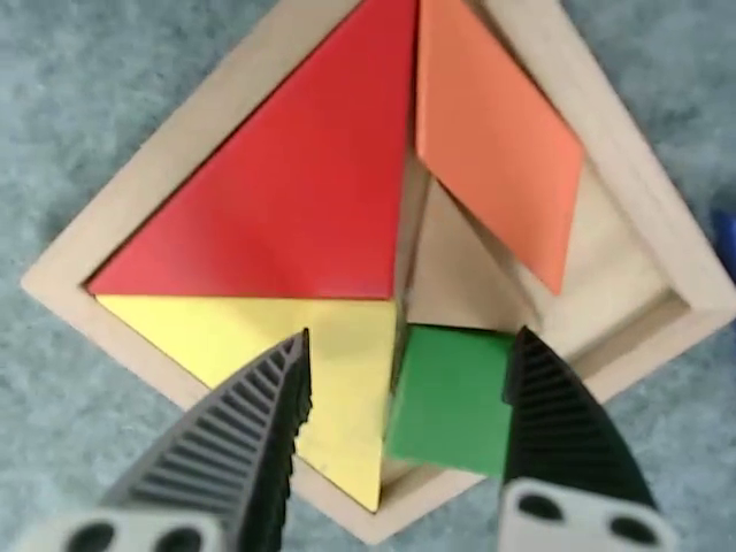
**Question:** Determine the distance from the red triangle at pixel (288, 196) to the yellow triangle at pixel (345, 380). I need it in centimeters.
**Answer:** 5 cm

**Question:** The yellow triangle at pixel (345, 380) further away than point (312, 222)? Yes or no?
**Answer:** yes

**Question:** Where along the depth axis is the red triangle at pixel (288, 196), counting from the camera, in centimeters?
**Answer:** 10 cm

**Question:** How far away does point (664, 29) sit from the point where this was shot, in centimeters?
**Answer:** 9 cm

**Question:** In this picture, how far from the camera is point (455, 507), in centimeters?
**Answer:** 15 cm

